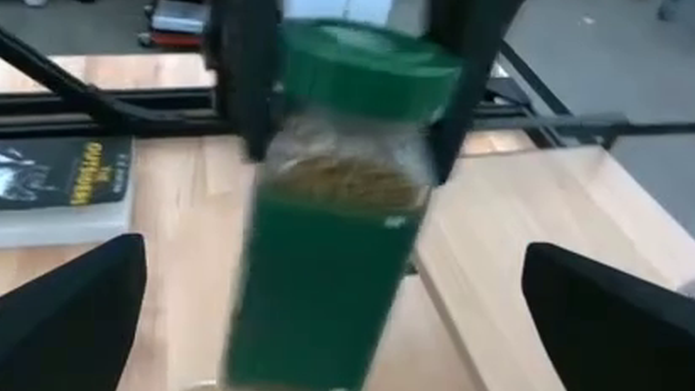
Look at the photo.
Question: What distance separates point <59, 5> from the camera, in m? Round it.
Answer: 2.21 m

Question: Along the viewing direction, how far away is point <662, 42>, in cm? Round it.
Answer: 278 cm

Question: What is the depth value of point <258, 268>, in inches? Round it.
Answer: 5 in

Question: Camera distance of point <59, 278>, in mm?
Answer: 79 mm

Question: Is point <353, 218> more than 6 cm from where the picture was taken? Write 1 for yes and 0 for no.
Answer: 1

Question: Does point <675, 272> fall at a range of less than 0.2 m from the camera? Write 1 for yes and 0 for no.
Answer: 0

